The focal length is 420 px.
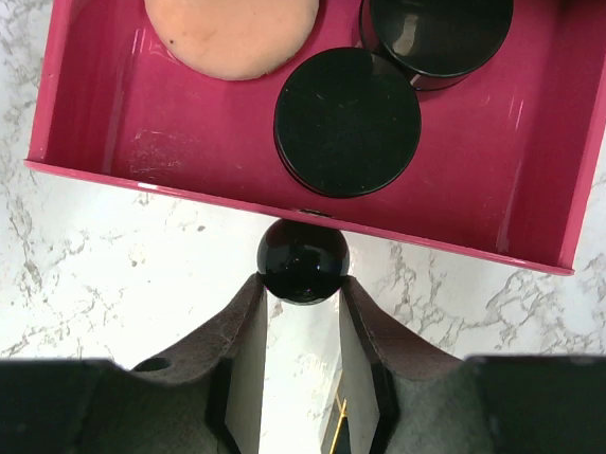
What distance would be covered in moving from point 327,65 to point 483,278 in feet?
0.56

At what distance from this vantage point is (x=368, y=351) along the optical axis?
0.265 feet

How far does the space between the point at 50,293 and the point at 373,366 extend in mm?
221

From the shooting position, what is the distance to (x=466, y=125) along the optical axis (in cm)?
17.2

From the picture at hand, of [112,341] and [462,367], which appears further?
[112,341]

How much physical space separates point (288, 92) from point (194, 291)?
0.14 m

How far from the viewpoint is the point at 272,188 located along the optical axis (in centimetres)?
17.5

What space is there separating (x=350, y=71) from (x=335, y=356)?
168 mm

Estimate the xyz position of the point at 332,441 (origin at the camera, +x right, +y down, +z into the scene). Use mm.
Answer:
(16, 118, 226)

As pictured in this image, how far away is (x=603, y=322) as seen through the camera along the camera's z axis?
24.8 cm

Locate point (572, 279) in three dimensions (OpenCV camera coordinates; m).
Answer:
(0.162, 0.032, 0.245)

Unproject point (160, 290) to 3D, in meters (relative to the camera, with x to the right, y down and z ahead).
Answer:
(-0.080, 0.036, 0.234)

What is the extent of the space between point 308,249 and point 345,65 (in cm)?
6.0

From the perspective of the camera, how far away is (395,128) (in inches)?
5.04

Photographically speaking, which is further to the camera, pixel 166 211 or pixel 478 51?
pixel 166 211

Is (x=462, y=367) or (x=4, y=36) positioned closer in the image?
(x=462, y=367)

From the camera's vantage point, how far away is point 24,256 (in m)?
0.23

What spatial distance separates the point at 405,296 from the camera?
24.1cm

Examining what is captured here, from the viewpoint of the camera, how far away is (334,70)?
128 millimetres

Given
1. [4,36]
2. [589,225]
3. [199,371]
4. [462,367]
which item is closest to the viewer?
[462,367]

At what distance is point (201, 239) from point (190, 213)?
16 mm

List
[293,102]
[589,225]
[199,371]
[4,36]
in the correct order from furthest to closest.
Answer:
[589,225] > [4,36] > [293,102] > [199,371]

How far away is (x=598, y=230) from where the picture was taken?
0.24m
